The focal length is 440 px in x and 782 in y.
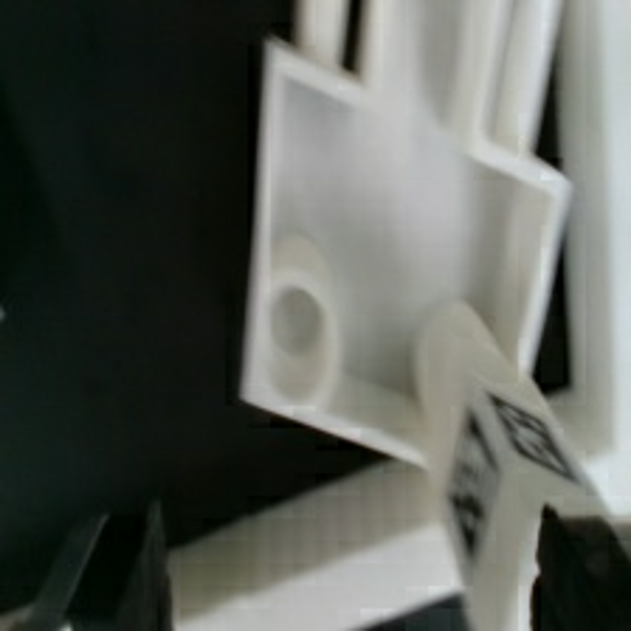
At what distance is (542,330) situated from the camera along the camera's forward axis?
193 millimetres

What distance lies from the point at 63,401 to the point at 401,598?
151 mm

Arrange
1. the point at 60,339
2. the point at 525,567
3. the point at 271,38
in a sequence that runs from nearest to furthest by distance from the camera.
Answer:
1. the point at 525,567
2. the point at 271,38
3. the point at 60,339

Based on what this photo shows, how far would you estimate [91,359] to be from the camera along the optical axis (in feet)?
0.619

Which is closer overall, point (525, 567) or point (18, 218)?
point (525, 567)

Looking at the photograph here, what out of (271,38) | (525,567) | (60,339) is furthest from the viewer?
(60,339)

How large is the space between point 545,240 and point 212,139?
0.127 metres

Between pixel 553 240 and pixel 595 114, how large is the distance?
0.090 feet

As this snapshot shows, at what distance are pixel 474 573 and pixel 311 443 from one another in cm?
8.4

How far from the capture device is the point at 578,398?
0.649ft

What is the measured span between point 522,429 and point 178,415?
0.137 meters

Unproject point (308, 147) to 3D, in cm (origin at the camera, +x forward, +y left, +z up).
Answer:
(17.1, 0.4, 3.5)

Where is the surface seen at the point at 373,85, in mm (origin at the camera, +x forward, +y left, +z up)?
(162, -19, 46)

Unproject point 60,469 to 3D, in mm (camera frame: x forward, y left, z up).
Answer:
(199, 116, -40)

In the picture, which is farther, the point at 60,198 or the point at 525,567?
the point at 60,198

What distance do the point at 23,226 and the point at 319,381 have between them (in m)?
0.122

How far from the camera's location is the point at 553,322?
0.633 ft

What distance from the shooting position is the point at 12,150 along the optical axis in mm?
170

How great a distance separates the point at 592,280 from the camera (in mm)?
174

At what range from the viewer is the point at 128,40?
16.3 cm

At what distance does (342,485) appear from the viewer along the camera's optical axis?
20.4cm

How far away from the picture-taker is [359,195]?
0.573 ft
